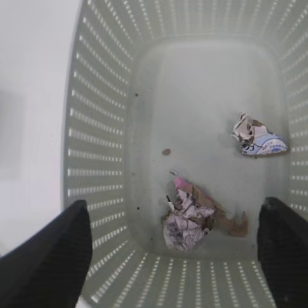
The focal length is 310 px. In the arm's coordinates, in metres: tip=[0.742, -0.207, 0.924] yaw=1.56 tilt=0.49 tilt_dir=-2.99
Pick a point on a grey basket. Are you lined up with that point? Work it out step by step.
Grey basket: pixel (98, 128)
Spot straight below the gripper: (183, 186)
Error right in the image: about -0.055 m
Error up in the image: about 0.040 m
Image right, in the arm's axes = (cos(yaw), sin(yaw)) = (cos(1.56), sin(1.56)) = (0.011, 1.000)
Image up, in the arm's axes = (-sin(yaw), cos(yaw)) = (-1.000, 0.011)
Move = error right * image right + error up * image up = -0.055 * (0.011, 1.000) + 0.040 * (-1.000, 0.011) = (-0.041, -0.055) m
Target = tip + move = (0.742, -0.207) + (-0.041, -0.055) = (0.701, -0.262) m
Distance to move = sqrt((-0.041)^2 + (-0.055)^2) = 0.069 m
Lined up (within 0.02 m)? 0.069 >= 0.02, so no
